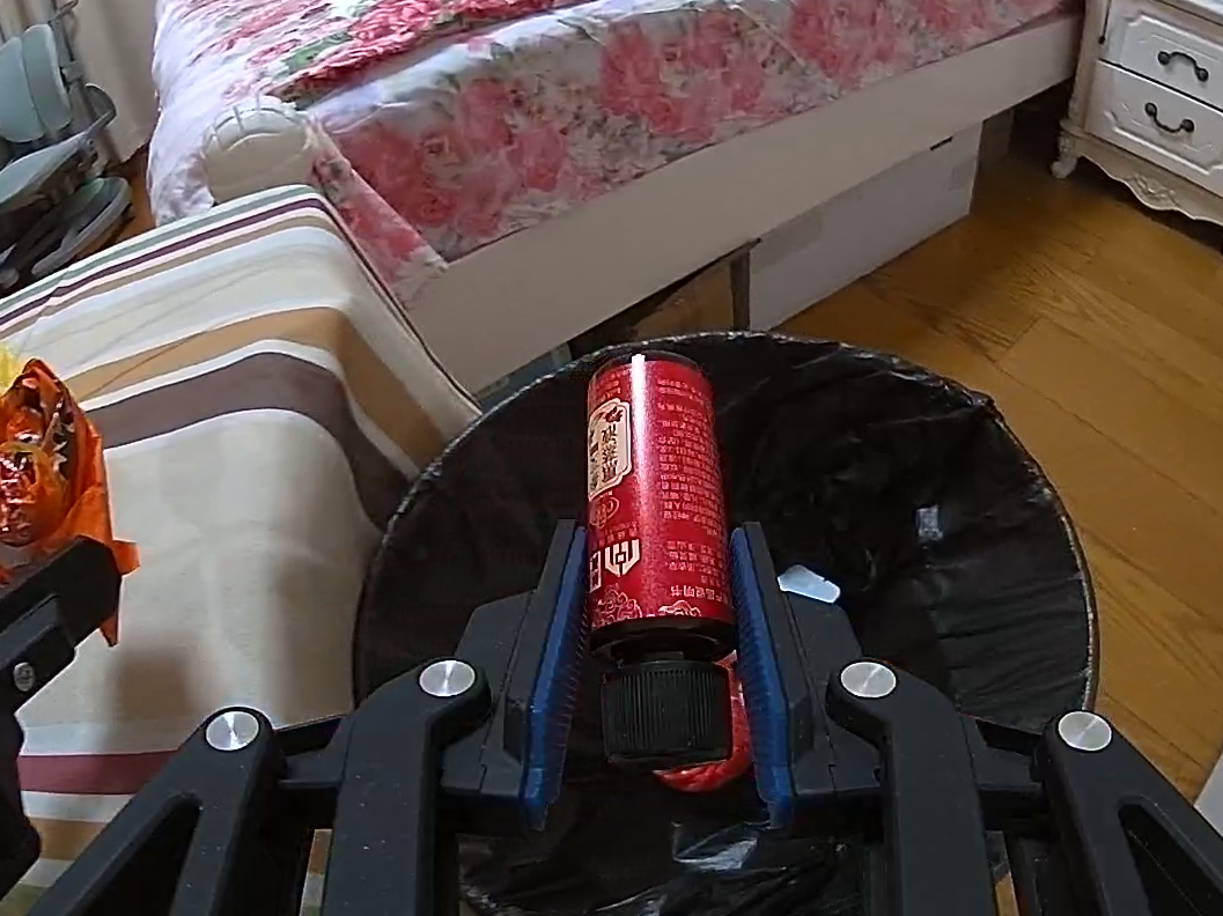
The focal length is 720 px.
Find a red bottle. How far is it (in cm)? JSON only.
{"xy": [662, 627], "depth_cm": 10.1}
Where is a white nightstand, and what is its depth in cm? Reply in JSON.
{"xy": [1190, 74], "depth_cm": 110.5}
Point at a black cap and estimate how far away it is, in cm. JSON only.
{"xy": [662, 711], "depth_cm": 9.6}
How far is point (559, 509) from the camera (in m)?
0.33
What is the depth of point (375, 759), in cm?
6.2
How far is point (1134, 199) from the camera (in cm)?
144.1
